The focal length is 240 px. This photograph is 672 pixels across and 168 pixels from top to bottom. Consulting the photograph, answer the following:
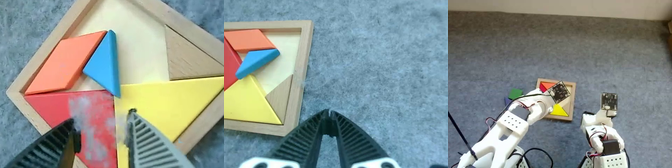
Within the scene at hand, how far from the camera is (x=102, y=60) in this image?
0.154 m

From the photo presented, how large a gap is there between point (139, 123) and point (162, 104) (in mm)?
35

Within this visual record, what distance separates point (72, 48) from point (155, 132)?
0.087 m

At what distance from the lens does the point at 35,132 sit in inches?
6.87

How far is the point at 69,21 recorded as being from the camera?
0.553 feet

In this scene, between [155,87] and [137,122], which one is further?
[155,87]

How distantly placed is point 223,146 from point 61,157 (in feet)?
0.309

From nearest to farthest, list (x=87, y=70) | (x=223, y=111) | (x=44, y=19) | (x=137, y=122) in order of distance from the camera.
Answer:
(x=137, y=122), (x=223, y=111), (x=87, y=70), (x=44, y=19)

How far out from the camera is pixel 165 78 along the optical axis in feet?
0.492

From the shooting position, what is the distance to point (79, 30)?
0.562 feet

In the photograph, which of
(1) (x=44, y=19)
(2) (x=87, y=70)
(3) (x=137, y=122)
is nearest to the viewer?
(3) (x=137, y=122)

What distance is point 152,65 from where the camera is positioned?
0.504 ft

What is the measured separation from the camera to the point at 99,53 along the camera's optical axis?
157mm

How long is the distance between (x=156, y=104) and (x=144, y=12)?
59 millimetres

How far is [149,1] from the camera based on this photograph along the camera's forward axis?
0.154m

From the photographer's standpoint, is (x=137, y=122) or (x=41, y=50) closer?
(x=137, y=122)

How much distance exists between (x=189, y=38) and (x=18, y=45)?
0.421 ft

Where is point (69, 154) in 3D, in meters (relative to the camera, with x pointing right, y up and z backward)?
(-0.020, -0.033, -0.111)

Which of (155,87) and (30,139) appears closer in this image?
(155,87)

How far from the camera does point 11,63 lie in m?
0.188

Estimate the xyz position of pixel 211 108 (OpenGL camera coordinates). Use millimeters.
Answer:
(55, -13, -137)

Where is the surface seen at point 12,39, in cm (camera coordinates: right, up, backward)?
(-8.2, 3.6, -19.1)

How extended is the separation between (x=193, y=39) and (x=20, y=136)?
13.8 centimetres
